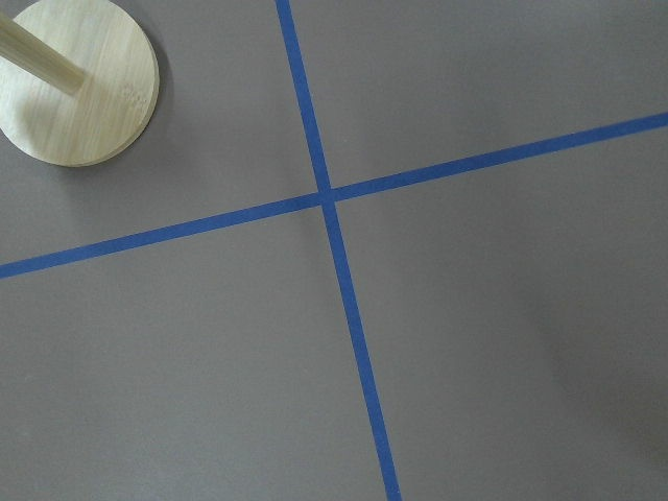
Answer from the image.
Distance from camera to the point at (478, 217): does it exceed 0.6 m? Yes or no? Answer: No
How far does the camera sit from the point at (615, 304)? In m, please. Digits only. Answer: 0.353
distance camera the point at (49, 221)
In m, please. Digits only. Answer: 0.367
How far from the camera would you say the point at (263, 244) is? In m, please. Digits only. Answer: 0.362
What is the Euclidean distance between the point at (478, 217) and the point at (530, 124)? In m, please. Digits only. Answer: 0.078
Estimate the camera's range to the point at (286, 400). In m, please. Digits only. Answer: 0.361
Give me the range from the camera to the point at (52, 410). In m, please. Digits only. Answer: 0.368
